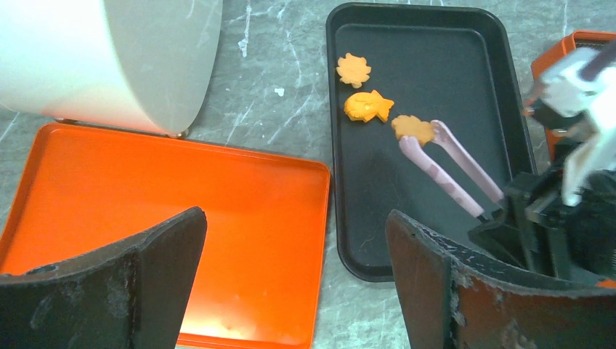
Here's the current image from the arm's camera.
> Which sideways direction, right or left, would bring the gripper nearer to the orange cookie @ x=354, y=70 as the camera sees it?
A: left
B: right
B
> If the gripper moved sideways into the orange cookie, which side of the gripper, left or right, would lead into the contact, as the camera sees it?
A: left
B: right
B
> If the robot turned its wrist camera as little as possible so that the black baking tray @ x=435, y=51 just slipped out of view, would it turn right or left?
A: left
B: right
A
